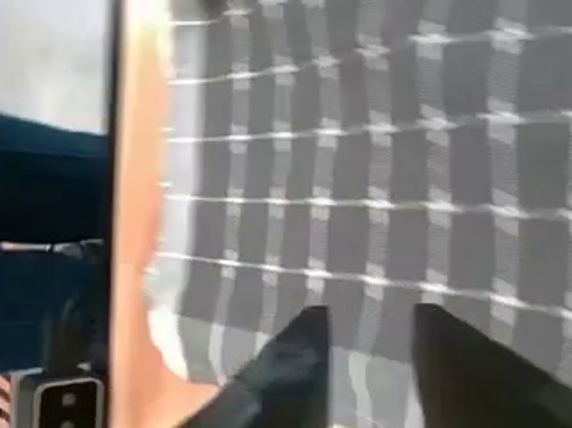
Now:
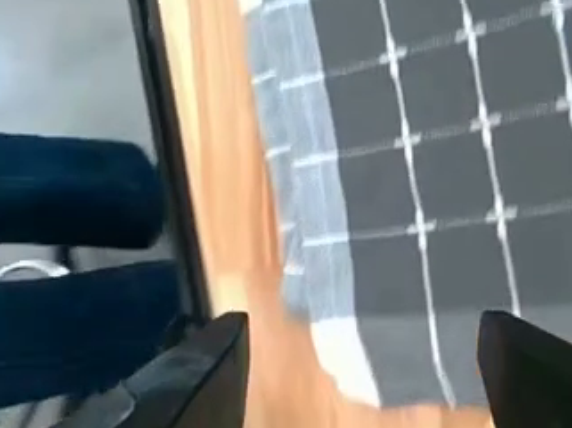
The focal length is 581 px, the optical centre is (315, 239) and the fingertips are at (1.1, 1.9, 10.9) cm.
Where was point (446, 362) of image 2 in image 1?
[223, 359]
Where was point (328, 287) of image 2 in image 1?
[170, 289]
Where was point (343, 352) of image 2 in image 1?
[167, 336]
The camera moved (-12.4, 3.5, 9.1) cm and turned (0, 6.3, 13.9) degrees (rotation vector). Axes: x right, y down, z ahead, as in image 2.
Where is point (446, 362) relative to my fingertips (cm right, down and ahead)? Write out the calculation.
Same point in image 1: (223, 359)
Lens distortion: small
Without the rotation = (223, 359) rotated by (0, -6.3, -13.9) degrees = (189, 388)
Parallax in x = 189 - 446 = -257 px
Pixels from centre = 189 - 315 = -126 px
Depth = (focal length * move right - pixels from centre * move ahead) / parallax = (581 * (-12.4) - (-126) * 9.1) / (-257) = (-7204.4 - (-1146.6)) / (-257) = -6057.8 / (-257) = 23.6 cm
Right of the camera = (x - centre x) * depth / focal length = (446 - 315) * 23.6 / 581 = 5.3 cm
Down from the camera = (y - centre y) * depth / focal length = (362 - 239) * 23.6 / 581 = 5.0 cm
From the fingertips = (right, down, depth) - fingertips = (5.3, 5.0, 23.6) - (1.1, 1.9, 10.9) = (4.2, 3.1, 12.7) cm
Between the fingers? no
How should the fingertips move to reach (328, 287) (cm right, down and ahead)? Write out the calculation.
Same point in image 1: (170, 289)
Lens distortion: small
Without the rotation = (170, 289) rotated by (0, -6.3, -13.9) degrees = (118, 333)
Parallax in x = 118 - 328 = -210 px
Pixels from centre = 118 - 315 = -197 px
Depth = (focal length * move right - pixels from centre * move ahead) / parallax = (581 * (-12.4) - (-197) * 9.1) / (-210) = (-7204.4 - (-1792.7)) / (-210) = -5411.7 / (-210) = 25.8 cm
Right of the camera = (x - centre x) * depth / focal length = (328 - 315) * 25.8 / 581 = 0.6 cm
Down from the camera = (y - centre y) * depth / focal length = (287 - 239) * 25.8 / 581 = 2.1 cm
From the fingertips = (right, down, depth) - fingertips = (0.6, 2.1, 25.8) - (1.1, 1.9, 10.9) = (-0.5, 0.2, 14.9) cm
Between the fingers? no
